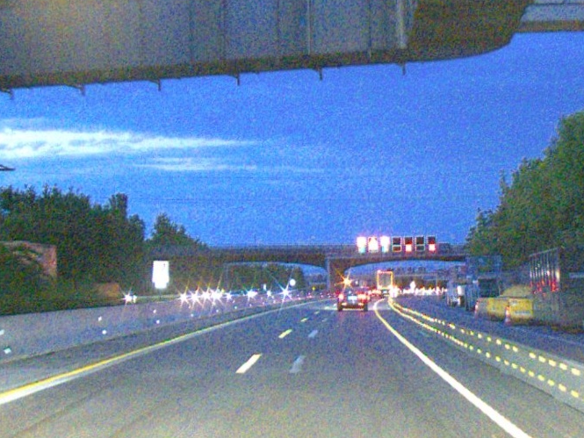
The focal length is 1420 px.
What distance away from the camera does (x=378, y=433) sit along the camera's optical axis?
14.7 meters

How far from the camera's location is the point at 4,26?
82.6 feet

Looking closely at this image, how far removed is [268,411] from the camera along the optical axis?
675 inches

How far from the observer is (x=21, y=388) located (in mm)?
20705

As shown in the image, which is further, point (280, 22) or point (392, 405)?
point (280, 22)

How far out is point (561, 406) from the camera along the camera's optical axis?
58.8ft

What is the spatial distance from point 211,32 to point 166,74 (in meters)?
1.51

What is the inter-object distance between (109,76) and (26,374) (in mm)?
4988

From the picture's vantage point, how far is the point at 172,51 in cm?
2411

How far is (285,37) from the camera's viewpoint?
2346 cm

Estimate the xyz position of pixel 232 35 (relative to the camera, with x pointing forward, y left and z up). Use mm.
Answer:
(23717, 975, 2899)

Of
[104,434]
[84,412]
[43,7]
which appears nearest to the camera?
[104,434]

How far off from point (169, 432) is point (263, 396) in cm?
474

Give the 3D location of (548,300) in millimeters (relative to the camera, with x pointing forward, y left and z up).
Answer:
(48712, -8877, -2689)

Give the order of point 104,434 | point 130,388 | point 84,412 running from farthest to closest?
1. point 130,388
2. point 84,412
3. point 104,434

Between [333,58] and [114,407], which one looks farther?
[333,58]

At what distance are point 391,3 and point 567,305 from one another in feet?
79.7

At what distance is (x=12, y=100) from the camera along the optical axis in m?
27.2

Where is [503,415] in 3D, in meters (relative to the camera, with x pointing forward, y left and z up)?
(16.51, -2.49, -2.21)

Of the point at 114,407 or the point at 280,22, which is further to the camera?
the point at 280,22

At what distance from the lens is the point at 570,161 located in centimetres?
7500

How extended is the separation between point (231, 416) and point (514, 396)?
488cm

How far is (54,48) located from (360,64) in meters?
5.29
